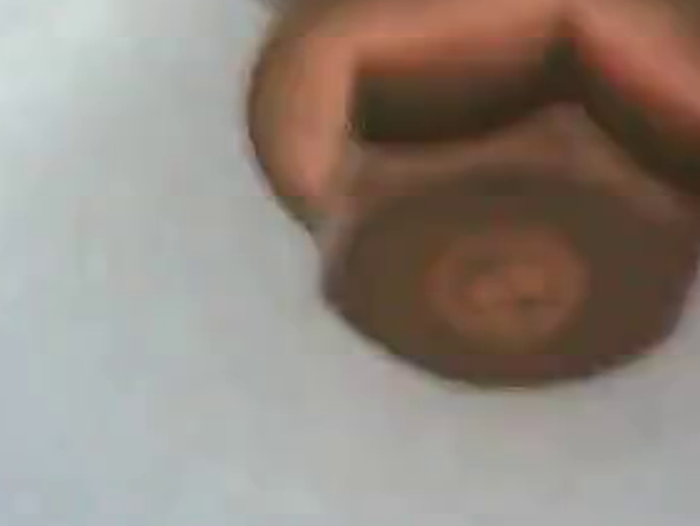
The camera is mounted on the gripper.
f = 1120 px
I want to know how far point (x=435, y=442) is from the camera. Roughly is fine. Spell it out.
One hundred forty-one millimetres

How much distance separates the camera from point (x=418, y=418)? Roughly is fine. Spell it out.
One hundred thirty-nine millimetres

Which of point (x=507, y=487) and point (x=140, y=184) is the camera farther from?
Point (x=507, y=487)

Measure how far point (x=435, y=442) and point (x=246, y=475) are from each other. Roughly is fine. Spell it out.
Twenty-four millimetres

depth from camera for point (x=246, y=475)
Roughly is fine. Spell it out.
One hundred forty-three millimetres

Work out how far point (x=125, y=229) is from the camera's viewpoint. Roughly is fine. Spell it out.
One hundred twenty-five millimetres

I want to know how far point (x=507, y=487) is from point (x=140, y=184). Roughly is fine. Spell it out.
Sixty-one millimetres

